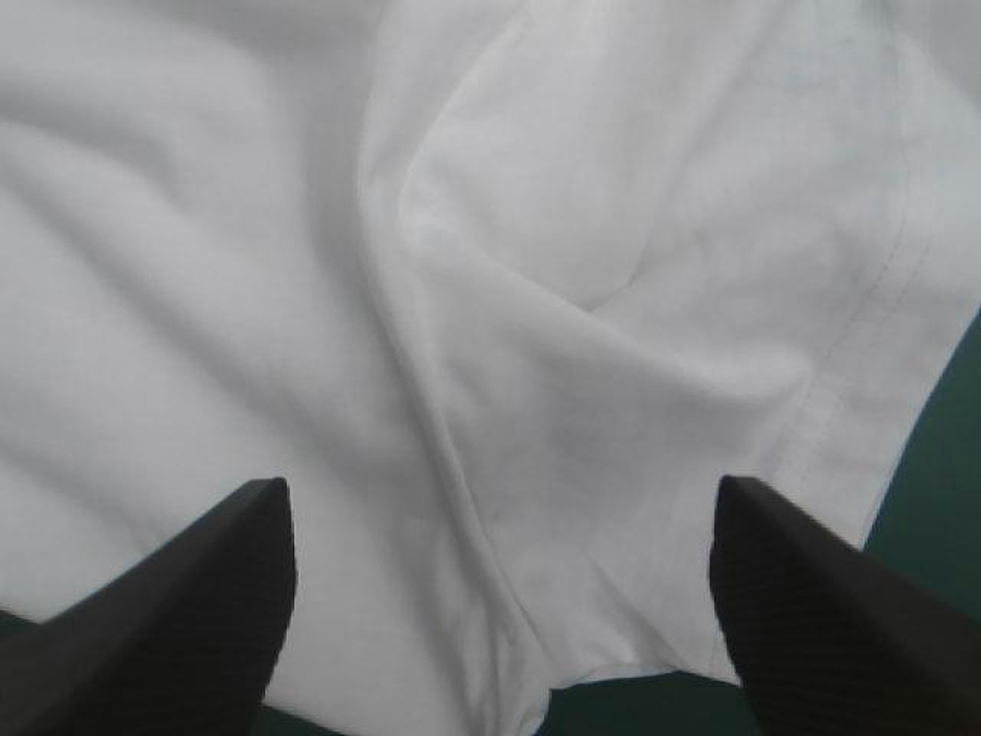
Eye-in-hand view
would 20 cm of forward travel leave the gripper short of the cloth seen at [498, 272]
Return a boolean. False
How far apart sideways are the gripper tips and the cloth seen at [498, 272], and in what direction? The sideways correction needed to align the end effector with the cloth seen at [498, 272] is 0.1 cm right.
